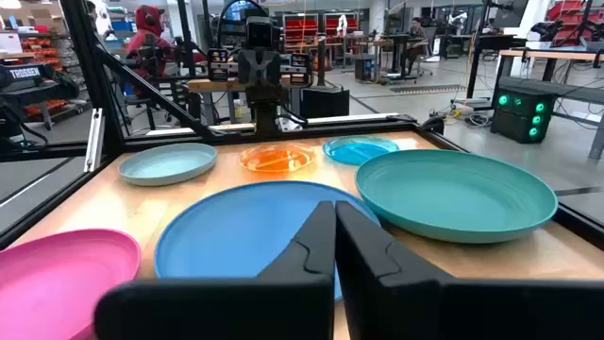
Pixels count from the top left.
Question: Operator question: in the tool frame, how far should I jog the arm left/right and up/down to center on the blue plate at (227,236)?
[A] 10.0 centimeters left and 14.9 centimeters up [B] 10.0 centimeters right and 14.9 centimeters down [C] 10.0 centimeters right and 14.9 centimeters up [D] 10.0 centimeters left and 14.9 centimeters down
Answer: D

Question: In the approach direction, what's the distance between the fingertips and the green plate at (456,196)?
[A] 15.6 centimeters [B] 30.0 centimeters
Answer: B

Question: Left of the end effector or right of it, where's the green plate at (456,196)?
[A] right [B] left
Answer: A

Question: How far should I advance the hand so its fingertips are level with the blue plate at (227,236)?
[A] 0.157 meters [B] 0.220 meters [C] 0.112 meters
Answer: B

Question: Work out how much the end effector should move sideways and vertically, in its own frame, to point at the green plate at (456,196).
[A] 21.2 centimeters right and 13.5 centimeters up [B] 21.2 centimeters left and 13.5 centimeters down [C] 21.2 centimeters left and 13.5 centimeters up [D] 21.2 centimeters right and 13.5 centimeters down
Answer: D

